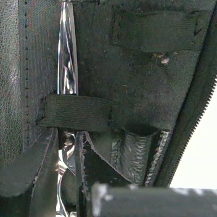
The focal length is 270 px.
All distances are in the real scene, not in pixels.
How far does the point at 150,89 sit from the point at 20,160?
7.7 cm

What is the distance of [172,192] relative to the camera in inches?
1.33

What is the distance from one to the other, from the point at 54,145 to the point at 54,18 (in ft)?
0.187

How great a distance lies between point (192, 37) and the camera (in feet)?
0.420

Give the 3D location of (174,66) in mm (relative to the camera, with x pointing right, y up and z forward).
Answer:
(32, 21, 136)

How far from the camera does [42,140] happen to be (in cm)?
11.8

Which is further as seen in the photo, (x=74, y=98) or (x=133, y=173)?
(x=133, y=173)

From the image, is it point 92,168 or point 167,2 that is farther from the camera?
point 167,2

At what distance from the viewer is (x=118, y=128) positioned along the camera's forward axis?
15.1cm

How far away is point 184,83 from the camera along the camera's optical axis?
5.63 inches

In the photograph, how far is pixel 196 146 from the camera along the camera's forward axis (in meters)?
0.174

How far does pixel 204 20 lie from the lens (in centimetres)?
12.6

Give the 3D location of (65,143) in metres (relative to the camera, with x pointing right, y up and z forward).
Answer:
(-0.023, -0.019, 0.142)

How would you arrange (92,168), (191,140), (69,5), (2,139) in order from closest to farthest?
(92,168)
(69,5)
(2,139)
(191,140)

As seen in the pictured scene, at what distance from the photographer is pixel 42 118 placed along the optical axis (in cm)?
14.0

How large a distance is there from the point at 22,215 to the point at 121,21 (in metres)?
0.098

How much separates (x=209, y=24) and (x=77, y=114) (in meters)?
0.076

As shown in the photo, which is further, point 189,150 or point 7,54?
point 189,150

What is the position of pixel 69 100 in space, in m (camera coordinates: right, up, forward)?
(-0.020, 0.004, 0.136)

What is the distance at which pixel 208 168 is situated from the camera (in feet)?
0.607

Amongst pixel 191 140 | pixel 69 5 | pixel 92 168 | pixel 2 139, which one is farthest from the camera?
pixel 191 140

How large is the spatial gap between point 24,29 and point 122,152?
86 millimetres

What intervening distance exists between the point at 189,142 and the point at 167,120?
0.093ft
